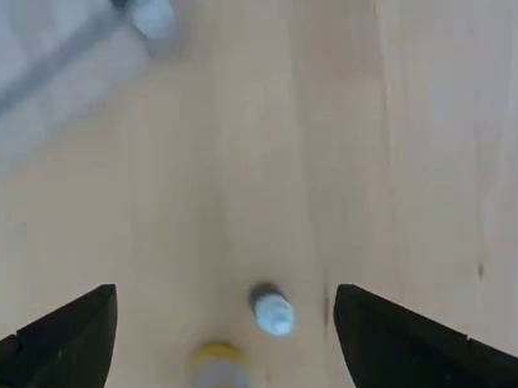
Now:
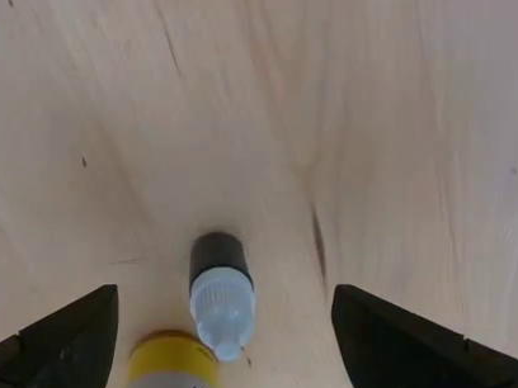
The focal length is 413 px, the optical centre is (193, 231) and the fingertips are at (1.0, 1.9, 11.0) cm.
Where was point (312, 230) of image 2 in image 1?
[323, 292]
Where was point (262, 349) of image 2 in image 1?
[279, 367]
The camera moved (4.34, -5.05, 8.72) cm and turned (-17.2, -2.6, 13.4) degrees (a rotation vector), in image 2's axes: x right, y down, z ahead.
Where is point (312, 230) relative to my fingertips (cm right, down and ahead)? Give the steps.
In image 1: (323, 292)
Lens distortion: small
With the camera's turn undone = (323, 292) rotated by (17.2, 2.6, -13.4) degrees = (342, 133)
Parallax in y = 133 - 230 = -97 px
Pixels from centre = 133 - 231 = -98 px
Depth = (focal length * move down - pixels from centre * move ahead) / parallax = (413 * (-5.05) - (-98) * 8.72) / (-97) = (-2085.65 - (-854.56)) / (-97) = -1231.09 / (-97) = 12.7 cm
Right of the camera = (x - centre x) * depth / focal length = (312 - 193) * 12.7 / 413 = 3.7 cm
Down from the camera = (y - centre y) * depth / focal length = (230 - 231) * 12.7 / 413 = 0.0 cm
From the fingertips = (right, down, depth) - fingertips = (3.7, 0.0, 12.7) - (1.0, 1.9, 11.0) = (2.7, -1.9, 1.7) cm
Between the fingers? no
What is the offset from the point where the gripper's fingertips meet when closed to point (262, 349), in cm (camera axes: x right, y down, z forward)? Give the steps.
In image 1: (279, 367)
Lens distortion: small
With the camera's turn undone = (279, 367) rotated by (17.2, 2.6, -13.4) degrees = (309, 216)
Parallax in y = 216 - 349 = -133 px
Pixels from centre = 216 - 231 = -15 px
Depth = (focal length * move down - pixels from centre * move ahead) / parallax = (413 * (-5.05) - (-15) * 8.72) / (-133) = (-2085.65 - (-130.8)) / (-133) = -1954.85 / (-133) = 14.7 cm
Right of the camera = (x - centre x) * depth / focal length = (262 - 193) * 14.7 / 413 = 2.5 cm
Down from the camera = (y - centre y) * depth / focal length = (349 - 231) * 14.7 / 413 = 4.2 cm
From the fingertips = (right, down, depth) - fingertips = (2.5, 4.2, 14.7) - (1.0, 1.9, 11.0) = (1.5, 2.3, 3.7) cm
Between the fingers? no
